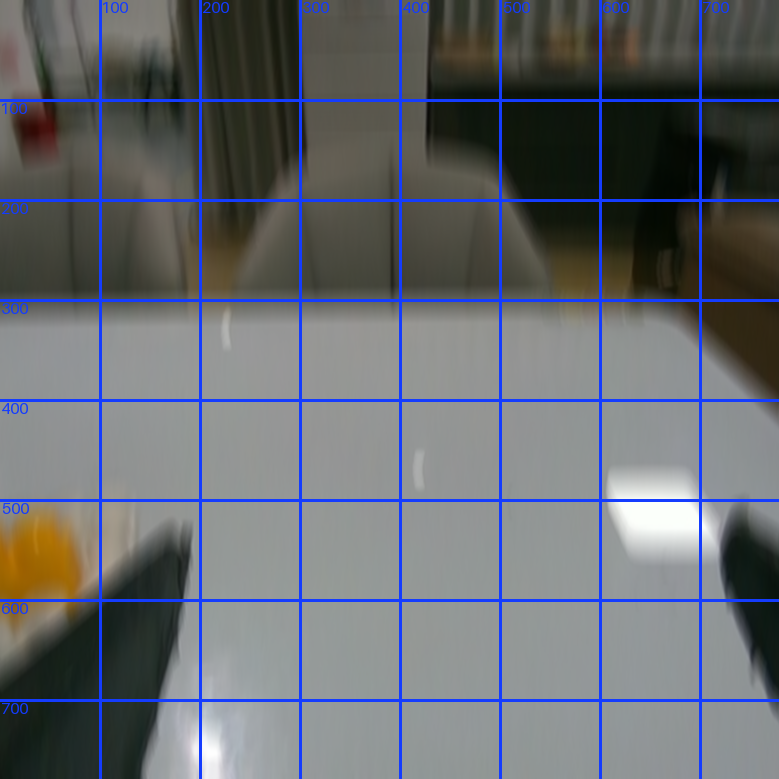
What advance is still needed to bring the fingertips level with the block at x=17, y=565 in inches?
7.9 in
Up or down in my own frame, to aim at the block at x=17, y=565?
down
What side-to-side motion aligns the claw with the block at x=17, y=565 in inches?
8.6 in left
